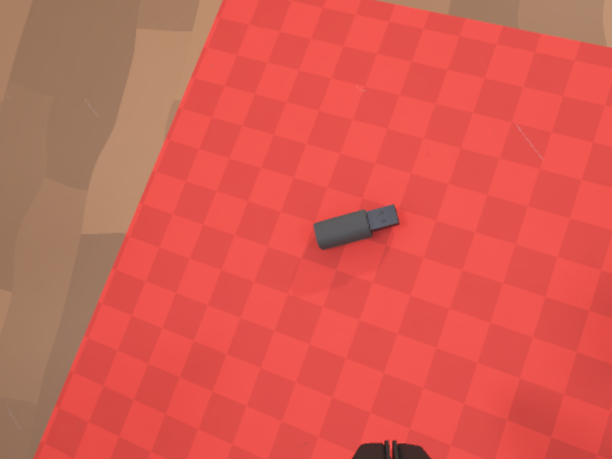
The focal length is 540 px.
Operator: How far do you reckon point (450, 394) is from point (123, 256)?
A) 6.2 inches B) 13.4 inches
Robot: A
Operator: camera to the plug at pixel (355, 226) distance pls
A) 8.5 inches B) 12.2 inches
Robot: A
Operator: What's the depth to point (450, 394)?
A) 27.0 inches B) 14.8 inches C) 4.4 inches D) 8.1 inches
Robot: D
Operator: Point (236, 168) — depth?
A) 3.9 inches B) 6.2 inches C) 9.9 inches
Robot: C
